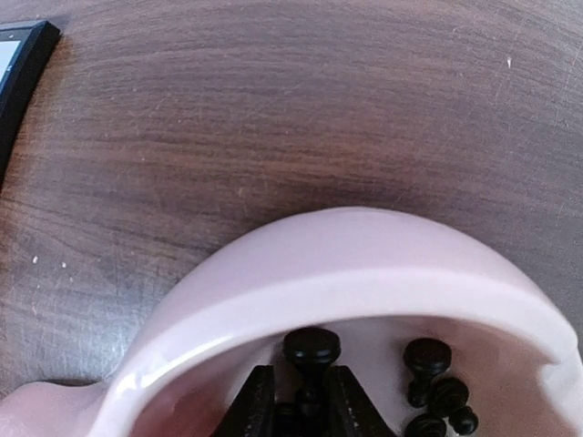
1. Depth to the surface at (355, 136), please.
Maybe 101 millimetres.
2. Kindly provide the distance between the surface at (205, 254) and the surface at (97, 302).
Just about 54 millimetres.
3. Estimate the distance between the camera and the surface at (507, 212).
Roughly 96 millimetres from the viewpoint.
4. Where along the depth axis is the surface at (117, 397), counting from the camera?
Close to 50 millimetres.
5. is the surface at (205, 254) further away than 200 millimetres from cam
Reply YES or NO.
NO
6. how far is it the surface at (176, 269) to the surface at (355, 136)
Roughly 78 millimetres in a straight line.
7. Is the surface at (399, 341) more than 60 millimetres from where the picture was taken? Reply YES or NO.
YES
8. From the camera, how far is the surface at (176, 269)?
Approximately 103 millimetres.
